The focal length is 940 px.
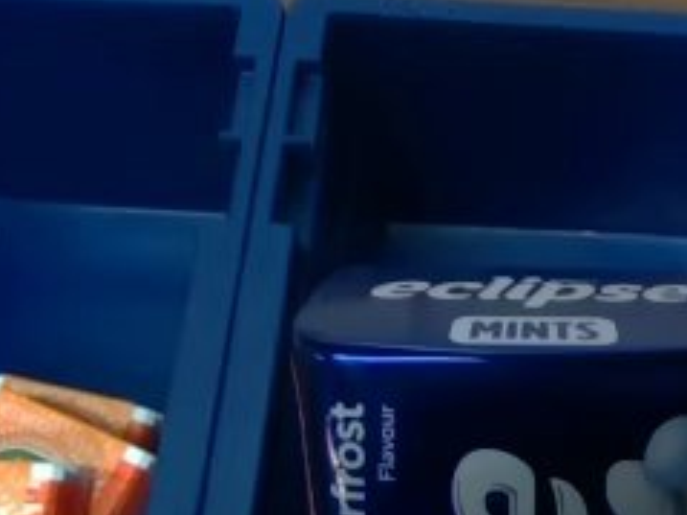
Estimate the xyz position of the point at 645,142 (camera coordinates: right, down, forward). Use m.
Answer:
(0.064, -0.025, 0.191)

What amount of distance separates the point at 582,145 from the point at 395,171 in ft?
0.140

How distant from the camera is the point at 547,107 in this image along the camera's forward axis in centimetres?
18.6

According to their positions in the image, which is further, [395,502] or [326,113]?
[326,113]

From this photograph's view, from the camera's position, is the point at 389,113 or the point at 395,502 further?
the point at 389,113

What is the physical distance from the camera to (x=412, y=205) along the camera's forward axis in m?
0.226

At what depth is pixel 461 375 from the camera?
6.8 cm

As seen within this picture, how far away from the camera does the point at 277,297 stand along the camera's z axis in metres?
0.151

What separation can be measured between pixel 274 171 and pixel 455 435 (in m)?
0.098

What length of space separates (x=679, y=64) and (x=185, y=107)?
0.100 metres

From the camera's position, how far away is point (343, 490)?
72 millimetres

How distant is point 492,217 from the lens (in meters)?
0.226

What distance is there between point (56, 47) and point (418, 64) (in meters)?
0.068

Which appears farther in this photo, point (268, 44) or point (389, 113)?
point (389, 113)

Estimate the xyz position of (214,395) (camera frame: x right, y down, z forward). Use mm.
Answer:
(-18, 20, 146)

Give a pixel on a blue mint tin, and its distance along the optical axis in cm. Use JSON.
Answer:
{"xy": [530, 484], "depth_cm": 6.9}

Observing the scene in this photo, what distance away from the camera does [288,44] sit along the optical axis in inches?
6.73

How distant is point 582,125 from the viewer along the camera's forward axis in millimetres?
190
